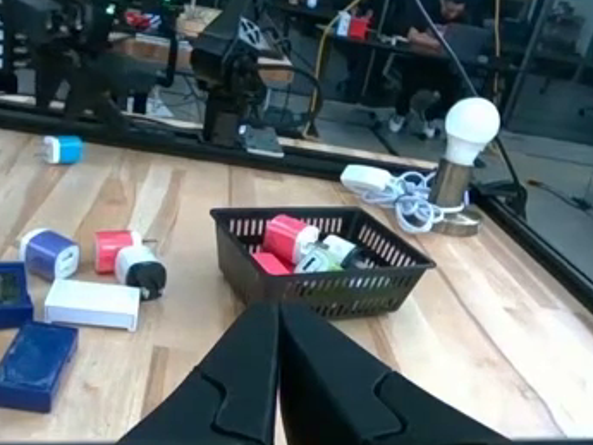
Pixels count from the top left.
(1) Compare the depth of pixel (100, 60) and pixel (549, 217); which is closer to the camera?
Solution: pixel (100, 60)
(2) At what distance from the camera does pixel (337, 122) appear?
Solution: 432.3 cm
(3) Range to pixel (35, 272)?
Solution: 40.5 cm
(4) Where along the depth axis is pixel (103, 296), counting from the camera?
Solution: 37.7 cm
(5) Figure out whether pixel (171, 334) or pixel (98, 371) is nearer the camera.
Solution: pixel (98, 371)
